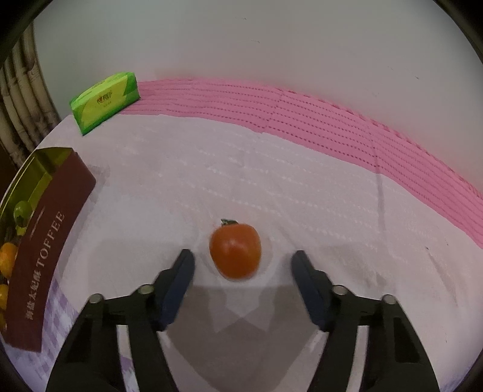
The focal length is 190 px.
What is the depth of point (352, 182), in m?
0.165
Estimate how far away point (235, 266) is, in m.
0.103
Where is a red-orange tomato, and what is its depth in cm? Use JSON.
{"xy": [235, 255], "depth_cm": 10.3}
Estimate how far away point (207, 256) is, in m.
0.124
